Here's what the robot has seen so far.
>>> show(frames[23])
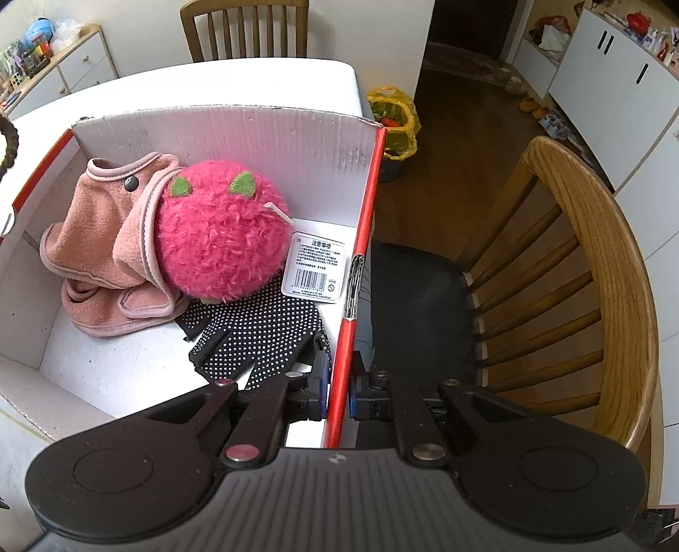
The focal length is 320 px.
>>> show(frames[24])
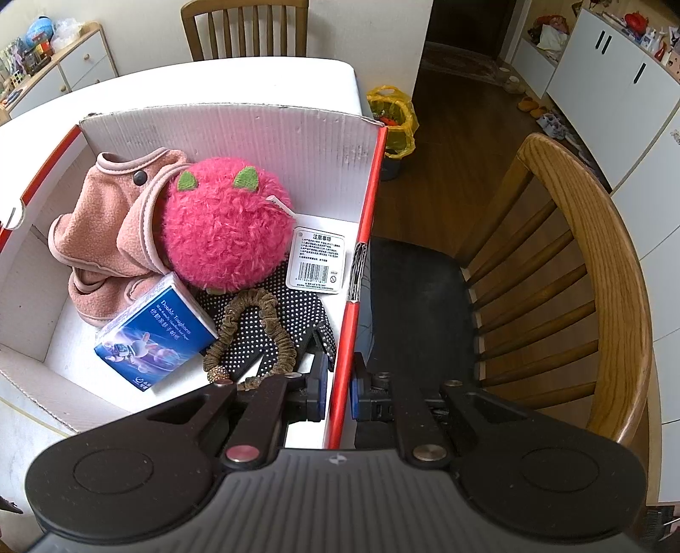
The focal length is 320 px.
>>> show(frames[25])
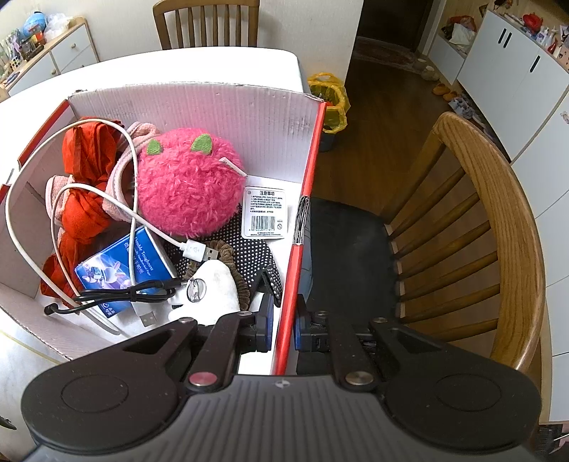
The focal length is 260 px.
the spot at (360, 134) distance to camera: 140 centimetres
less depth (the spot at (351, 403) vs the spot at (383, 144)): The spot at (351, 403)
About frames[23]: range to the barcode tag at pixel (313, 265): 21 centimetres
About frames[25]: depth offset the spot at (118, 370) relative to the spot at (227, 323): -4 centimetres
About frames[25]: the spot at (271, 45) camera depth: 86 centimetres
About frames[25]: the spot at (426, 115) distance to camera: 157 centimetres
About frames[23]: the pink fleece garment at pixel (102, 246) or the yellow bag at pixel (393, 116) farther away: The yellow bag
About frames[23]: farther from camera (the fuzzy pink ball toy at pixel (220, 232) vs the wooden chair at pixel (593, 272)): The wooden chair
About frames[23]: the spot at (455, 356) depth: 53 centimetres
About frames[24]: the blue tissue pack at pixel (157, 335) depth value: 17 centimetres
